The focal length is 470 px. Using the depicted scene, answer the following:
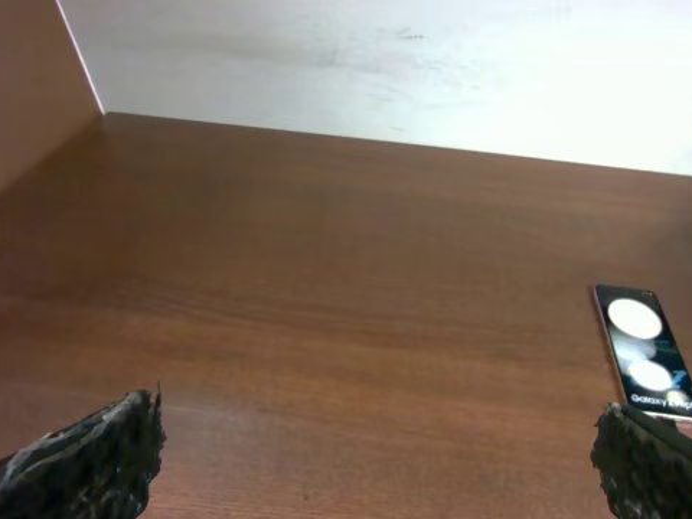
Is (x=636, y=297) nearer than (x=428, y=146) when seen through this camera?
Yes

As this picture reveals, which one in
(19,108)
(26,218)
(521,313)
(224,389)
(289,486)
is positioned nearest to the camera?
(289,486)

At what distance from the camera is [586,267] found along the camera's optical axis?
55.3cm

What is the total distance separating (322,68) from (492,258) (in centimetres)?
39.4

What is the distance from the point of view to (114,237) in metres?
0.590

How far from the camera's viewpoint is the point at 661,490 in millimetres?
74

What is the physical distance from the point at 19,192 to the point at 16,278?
0.596 ft

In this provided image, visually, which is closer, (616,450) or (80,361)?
(616,450)

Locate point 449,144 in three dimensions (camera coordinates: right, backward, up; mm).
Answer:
(172, -763, 189)

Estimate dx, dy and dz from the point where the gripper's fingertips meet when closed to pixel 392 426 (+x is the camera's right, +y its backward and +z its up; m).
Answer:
(0.033, -0.308, -0.110)

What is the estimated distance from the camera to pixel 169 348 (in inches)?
18.35

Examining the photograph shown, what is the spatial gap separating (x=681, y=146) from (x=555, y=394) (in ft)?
1.715

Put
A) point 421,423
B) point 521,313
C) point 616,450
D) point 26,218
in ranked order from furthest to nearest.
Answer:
point 26,218, point 521,313, point 421,423, point 616,450

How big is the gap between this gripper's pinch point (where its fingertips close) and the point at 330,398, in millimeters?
342

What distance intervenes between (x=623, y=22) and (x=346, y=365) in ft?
1.916

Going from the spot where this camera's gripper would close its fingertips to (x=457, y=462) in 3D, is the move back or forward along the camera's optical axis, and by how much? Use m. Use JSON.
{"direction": "forward", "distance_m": 0.284}

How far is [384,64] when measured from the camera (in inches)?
27.53

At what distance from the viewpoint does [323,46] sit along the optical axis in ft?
2.294

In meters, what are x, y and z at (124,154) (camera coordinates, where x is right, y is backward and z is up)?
(-0.329, -0.731, 0.157)

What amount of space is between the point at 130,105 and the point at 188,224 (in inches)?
13.60

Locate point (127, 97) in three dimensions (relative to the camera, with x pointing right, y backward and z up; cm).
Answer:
(-36.2, -81.3, 27.1)

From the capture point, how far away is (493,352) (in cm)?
46.0

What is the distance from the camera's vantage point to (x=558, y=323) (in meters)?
0.487

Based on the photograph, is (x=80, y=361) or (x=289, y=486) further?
(x=80, y=361)

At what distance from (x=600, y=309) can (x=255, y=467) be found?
38.9 cm

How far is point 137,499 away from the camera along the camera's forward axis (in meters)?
0.091

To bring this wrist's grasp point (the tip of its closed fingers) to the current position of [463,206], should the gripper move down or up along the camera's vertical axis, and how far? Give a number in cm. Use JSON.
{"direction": "up", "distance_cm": 10.8}
